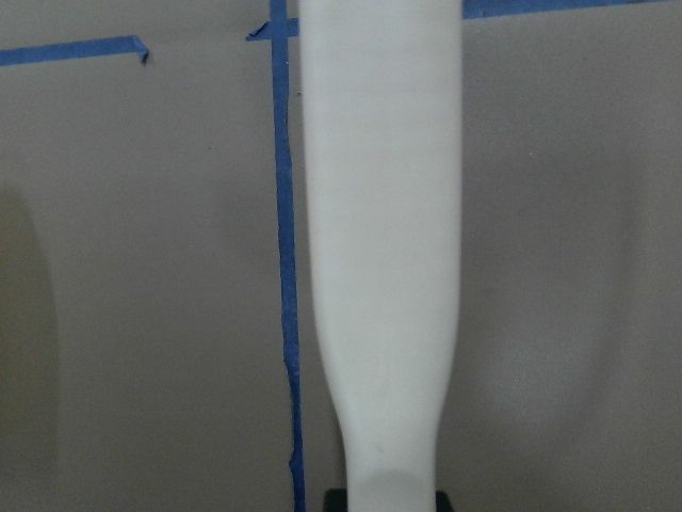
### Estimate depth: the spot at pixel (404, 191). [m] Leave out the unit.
0.112

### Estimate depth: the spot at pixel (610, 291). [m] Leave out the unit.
0.272

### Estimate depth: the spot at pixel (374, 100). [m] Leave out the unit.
0.111

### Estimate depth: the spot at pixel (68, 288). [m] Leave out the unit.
0.321

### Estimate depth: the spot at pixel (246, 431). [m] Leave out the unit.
0.309

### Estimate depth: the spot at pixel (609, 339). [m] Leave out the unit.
0.274

